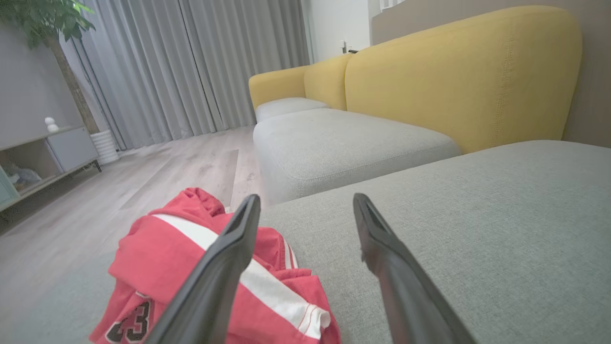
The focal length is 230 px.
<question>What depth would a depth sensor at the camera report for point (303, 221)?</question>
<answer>approx. 13.6 inches</answer>
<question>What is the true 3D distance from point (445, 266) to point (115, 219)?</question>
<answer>approx. 65.5 inches</answer>
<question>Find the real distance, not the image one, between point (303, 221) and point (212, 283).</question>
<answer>approx. 11.3 inches</answer>
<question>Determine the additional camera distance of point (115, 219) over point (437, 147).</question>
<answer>approx. 25.2 inches</answer>
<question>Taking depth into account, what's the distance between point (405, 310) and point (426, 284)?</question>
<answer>approx. 0.4 inches</answer>
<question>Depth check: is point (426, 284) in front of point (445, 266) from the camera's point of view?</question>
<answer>yes</answer>
